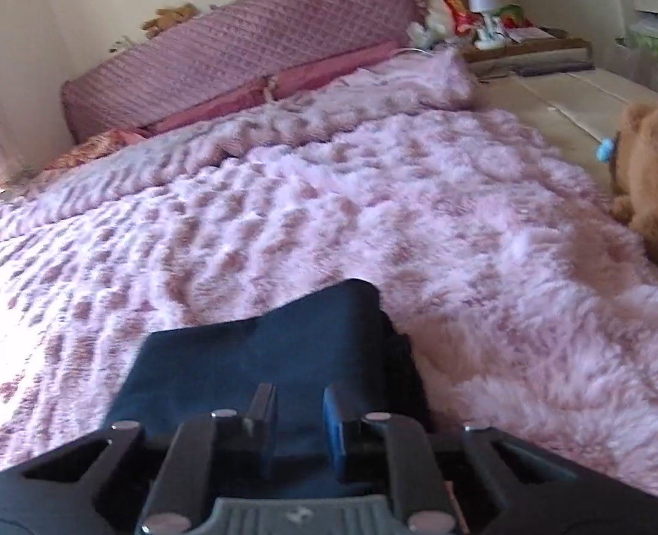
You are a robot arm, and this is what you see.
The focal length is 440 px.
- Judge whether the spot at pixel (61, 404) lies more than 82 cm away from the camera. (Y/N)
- N.
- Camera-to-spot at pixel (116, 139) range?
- Seen from the camera, the spot at pixel (116, 139) lies at a depth of 199.2 cm.
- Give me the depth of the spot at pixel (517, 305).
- The camera is separated from the spot at pixel (517, 305) by 27.7 cm.
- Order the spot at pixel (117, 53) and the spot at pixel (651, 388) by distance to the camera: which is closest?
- When the spot at pixel (117, 53) and the spot at pixel (651, 388) are compared by distance to the camera, the closer is the spot at pixel (651, 388).
